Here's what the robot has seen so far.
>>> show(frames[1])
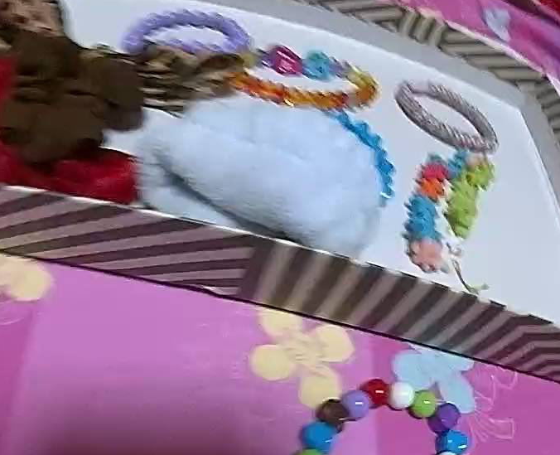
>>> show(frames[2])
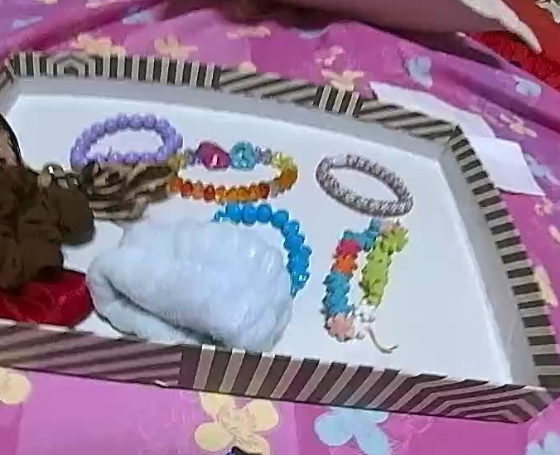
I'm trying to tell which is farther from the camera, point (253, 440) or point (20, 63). Point (20, 63) is the farther one.
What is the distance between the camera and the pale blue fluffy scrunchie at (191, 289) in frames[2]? It's roughly 19.5 cm from the lens.
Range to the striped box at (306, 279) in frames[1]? Approximately 15.8 cm.
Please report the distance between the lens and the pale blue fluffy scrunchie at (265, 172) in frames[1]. The camera is 16.2 cm from the pale blue fluffy scrunchie at (265, 172) in frames[1].
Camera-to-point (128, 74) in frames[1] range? 21.0 cm.
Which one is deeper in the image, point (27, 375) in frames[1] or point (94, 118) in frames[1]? That would be point (94, 118) in frames[1].
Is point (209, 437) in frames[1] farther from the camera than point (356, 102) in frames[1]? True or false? false
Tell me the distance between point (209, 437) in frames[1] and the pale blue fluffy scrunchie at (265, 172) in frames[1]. approx 8.4 cm
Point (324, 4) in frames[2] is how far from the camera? It's roughly 53.8 cm from the lens.
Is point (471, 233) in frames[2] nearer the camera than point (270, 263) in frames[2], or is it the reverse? Point (270, 263) in frames[2], by the look of it.
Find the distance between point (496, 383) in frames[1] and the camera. It's about 18.3 cm away.
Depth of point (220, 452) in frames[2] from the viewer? Maybe 18.8 cm.
